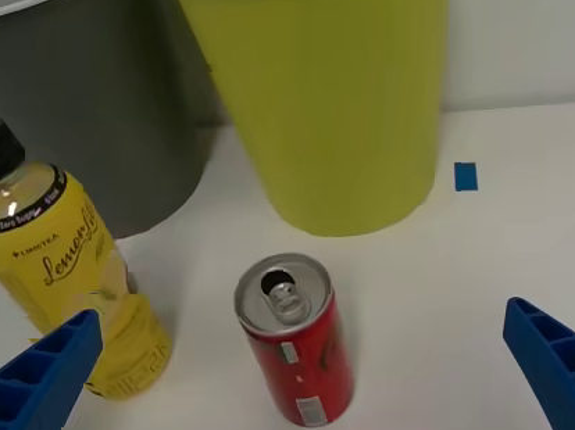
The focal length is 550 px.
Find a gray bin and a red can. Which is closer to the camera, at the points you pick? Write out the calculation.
Gray bin: pixel (86, 54), depth ~ 38.3 cm
Red can: pixel (292, 319), depth ~ 27.3 cm
Comparison: 27.3 < 38.3
Closer: red can
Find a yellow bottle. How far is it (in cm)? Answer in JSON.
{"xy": [42, 236], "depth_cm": 28.0}
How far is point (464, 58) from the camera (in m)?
0.53
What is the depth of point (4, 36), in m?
0.35
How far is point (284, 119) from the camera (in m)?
0.38
